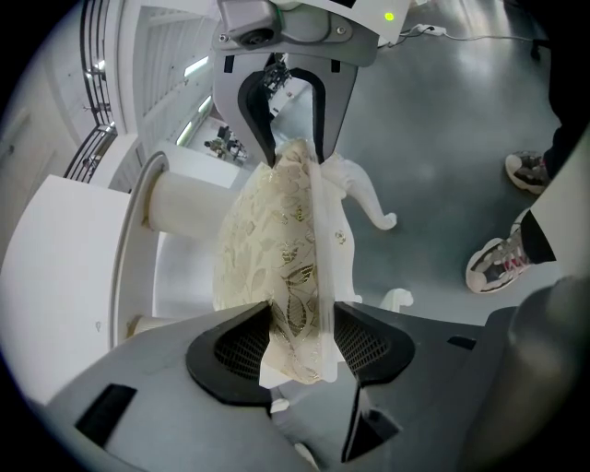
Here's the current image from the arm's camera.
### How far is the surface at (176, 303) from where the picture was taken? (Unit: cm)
71.4

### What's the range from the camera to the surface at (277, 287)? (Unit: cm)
10.5

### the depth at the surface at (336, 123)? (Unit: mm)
94

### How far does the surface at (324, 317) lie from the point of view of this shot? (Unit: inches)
3.8

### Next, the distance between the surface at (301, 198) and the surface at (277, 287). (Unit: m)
0.077

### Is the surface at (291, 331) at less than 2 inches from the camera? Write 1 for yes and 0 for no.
0

